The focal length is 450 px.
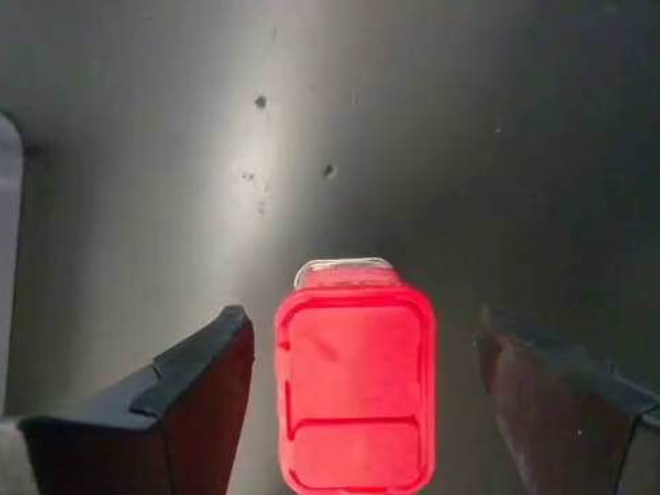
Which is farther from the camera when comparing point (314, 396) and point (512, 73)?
point (512, 73)

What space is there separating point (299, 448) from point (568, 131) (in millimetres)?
180

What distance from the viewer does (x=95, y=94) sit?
20.7 cm

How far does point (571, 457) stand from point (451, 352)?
0.147 metres

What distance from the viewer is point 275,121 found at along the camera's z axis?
0.206 m

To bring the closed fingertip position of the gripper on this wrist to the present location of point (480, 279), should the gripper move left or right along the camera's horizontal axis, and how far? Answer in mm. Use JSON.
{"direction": "right", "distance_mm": 63}

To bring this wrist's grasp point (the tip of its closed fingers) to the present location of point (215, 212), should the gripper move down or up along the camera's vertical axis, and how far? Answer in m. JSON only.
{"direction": "up", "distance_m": 0.037}

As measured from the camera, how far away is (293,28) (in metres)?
0.202

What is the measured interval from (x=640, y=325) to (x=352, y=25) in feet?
0.643

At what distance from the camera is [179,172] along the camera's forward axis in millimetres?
209

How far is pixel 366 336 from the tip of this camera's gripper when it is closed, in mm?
12

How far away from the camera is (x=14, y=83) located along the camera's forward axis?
206mm

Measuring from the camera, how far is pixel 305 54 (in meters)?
0.203

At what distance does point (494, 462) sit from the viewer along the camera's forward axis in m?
0.221

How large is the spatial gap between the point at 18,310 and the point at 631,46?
317mm

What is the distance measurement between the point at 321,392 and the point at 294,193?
108mm

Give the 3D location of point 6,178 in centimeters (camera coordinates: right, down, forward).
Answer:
(-14.8, -3.2, 19.9)

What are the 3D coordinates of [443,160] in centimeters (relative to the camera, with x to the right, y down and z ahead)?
(5.2, -4.0, 20.7)

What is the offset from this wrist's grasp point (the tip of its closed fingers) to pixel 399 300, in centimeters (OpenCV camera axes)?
(1.0, -0.6, 1.0)

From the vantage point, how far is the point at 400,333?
12.1 centimetres

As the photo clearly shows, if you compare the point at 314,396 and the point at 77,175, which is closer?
the point at 314,396

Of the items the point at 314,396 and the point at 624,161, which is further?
the point at 624,161

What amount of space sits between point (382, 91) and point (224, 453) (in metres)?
0.170

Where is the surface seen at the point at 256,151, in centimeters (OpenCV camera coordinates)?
(-3.4, -4.4, 20.7)

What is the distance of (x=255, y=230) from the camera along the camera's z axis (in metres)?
0.210
